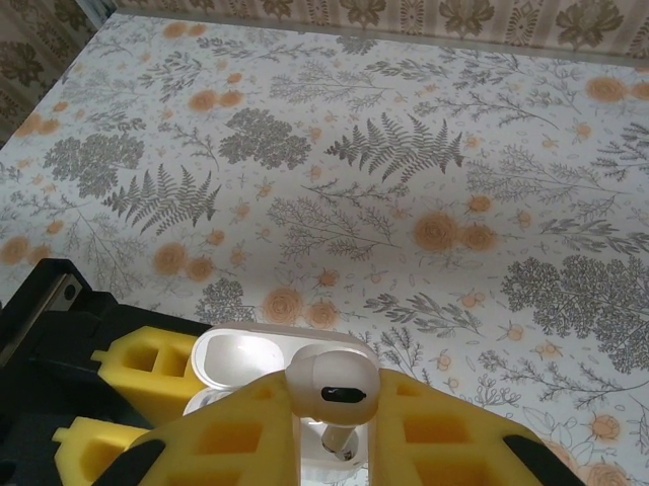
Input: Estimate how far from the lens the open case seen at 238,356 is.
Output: ~125 millimetres
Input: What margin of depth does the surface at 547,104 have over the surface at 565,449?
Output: ~143 millimetres
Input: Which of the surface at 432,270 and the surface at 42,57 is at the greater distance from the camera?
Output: The surface at 42,57
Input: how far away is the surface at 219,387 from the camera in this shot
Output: ~125 millimetres
